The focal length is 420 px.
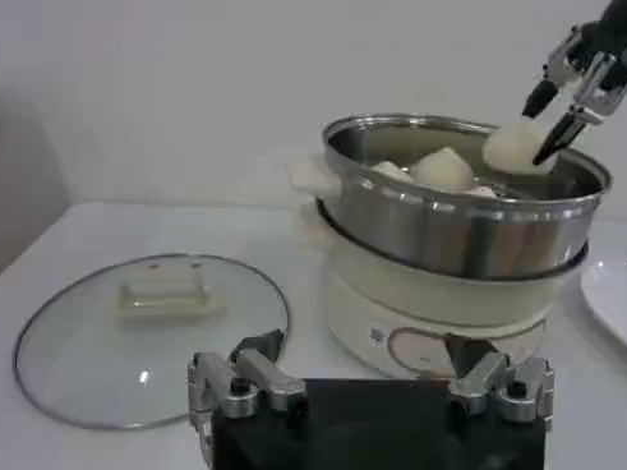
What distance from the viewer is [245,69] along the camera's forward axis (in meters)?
0.677

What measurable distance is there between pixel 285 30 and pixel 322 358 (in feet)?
1.601

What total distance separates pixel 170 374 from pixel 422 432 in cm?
38.4

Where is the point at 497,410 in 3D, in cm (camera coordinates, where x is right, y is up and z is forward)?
(5.5, -5.2, 12.1)

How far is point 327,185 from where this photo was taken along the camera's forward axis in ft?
1.279

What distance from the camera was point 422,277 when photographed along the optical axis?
36.0cm

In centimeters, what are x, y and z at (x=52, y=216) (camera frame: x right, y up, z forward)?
(-47.2, 3.4, 80.1)

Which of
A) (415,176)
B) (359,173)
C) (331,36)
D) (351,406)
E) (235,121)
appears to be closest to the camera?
(351,406)

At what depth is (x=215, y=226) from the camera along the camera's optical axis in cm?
71.8

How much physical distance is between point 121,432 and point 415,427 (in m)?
0.355

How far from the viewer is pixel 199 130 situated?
72.5 cm

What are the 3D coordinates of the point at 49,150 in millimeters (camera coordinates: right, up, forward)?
(-442, 143, 740)

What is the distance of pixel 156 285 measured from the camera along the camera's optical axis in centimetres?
48.0

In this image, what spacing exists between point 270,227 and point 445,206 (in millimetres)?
444

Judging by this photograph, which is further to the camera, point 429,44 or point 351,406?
point 429,44

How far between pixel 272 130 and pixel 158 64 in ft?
0.653

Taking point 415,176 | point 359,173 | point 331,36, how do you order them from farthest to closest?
1. point 331,36
2. point 415,176
3. point 359,173

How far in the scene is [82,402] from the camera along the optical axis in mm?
407

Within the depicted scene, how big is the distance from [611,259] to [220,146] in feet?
2.191

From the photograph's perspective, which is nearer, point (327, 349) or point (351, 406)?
point (351, 406)

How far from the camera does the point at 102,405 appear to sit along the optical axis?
40.5 cm

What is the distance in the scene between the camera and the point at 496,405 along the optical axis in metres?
0.122

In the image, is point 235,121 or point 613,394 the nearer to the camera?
point 613,394
